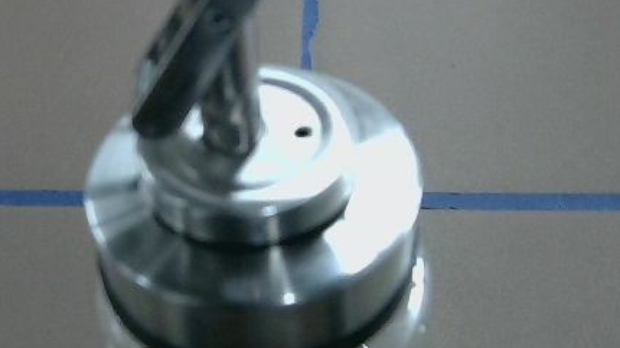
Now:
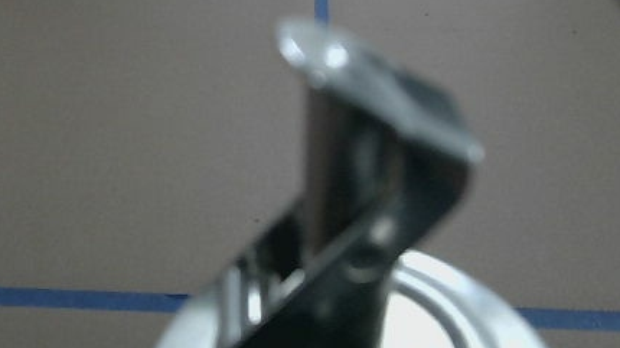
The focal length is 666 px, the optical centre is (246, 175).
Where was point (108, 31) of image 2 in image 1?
out of view
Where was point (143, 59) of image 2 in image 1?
out of view
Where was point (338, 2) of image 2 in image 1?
out of view
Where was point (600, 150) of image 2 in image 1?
[577, 49]
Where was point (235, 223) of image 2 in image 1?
hidden
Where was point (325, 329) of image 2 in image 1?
moved
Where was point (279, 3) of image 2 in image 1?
out of view
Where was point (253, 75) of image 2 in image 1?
out of view
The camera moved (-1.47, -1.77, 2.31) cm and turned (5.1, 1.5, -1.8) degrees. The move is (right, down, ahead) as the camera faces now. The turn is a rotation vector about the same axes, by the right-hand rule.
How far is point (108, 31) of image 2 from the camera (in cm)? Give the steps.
Match in image 1: out of view, so can't triangulate
Depth by eye ~ 47.4 cm
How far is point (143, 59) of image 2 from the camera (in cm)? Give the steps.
Match in image 1: out of view, so can't triangulate
Depth by eye ~ 44.3 cm
